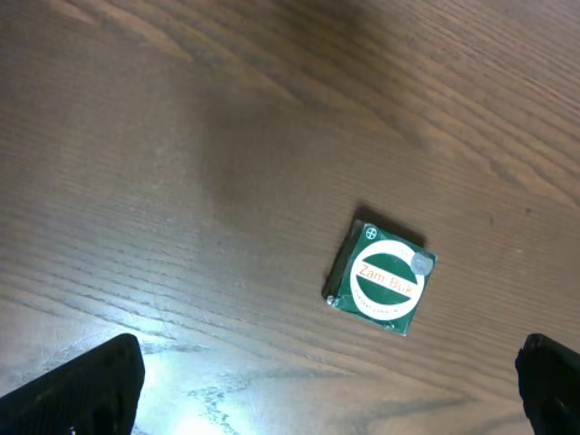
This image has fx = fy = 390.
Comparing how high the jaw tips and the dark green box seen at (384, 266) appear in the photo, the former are lower.
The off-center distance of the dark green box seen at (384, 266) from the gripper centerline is 4 cm right.
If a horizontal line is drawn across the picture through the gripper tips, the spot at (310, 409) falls below it.
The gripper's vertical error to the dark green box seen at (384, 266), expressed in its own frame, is 8 cm down.
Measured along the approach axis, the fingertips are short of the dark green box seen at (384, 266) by 16 cm.
